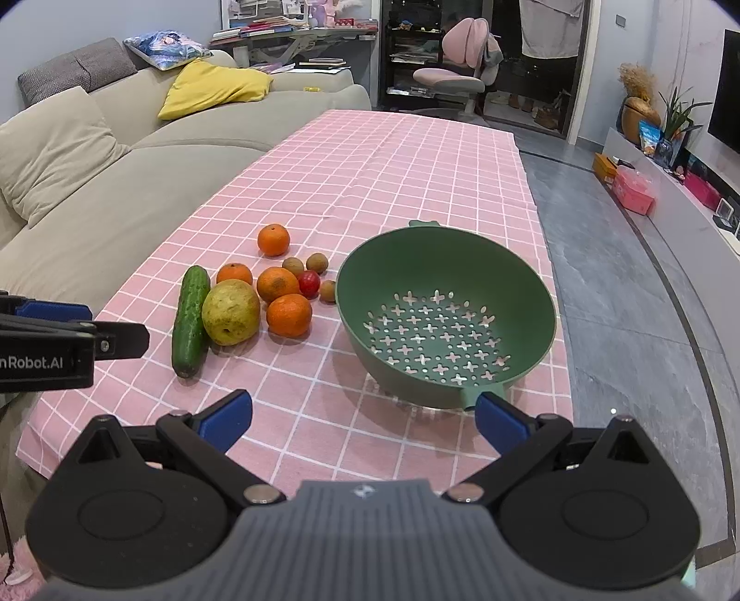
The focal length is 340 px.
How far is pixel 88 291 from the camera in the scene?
0.409m

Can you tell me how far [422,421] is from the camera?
0.953 ft

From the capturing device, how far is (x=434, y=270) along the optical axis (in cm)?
38.0

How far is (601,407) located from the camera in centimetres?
70.6

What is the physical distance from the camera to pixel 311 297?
394 millimetres

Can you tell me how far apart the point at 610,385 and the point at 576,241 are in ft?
2.337

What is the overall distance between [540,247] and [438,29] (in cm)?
248.8

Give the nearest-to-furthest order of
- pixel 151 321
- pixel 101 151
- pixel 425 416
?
pixel 425 416, pixel 151 321, pixel 101 151

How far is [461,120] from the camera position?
6.540 feet

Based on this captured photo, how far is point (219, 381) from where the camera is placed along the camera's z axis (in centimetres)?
31.2

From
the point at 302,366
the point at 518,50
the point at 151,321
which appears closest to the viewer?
the point at 302,366

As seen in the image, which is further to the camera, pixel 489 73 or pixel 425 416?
pixel 489 73

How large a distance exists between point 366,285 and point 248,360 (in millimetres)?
141

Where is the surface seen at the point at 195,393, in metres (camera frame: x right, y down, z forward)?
(-0.166, 0.078, 0.300)

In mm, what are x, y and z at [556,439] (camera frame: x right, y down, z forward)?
(47, 31, 72)

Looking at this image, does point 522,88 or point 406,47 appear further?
point 522,88

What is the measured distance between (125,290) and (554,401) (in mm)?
549

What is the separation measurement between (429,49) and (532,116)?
1.421 metres

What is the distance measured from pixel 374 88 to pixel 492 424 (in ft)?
9.598

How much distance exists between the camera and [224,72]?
3.731ft

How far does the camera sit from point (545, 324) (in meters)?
0.276

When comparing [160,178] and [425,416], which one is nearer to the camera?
[425,416]

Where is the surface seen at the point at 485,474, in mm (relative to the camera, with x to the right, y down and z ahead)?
(24, 33, 62)
